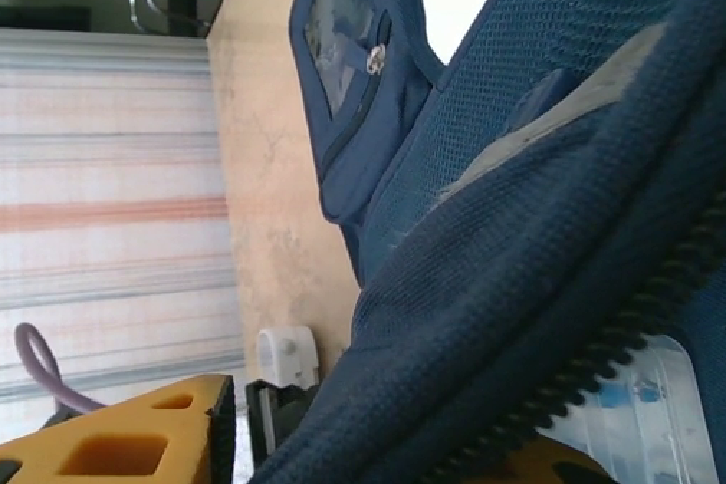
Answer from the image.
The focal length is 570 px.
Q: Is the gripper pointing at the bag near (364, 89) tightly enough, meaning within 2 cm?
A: no
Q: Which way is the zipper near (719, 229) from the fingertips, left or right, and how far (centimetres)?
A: right 4 cm
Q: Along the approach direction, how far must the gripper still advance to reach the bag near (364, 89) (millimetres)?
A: 192 mm
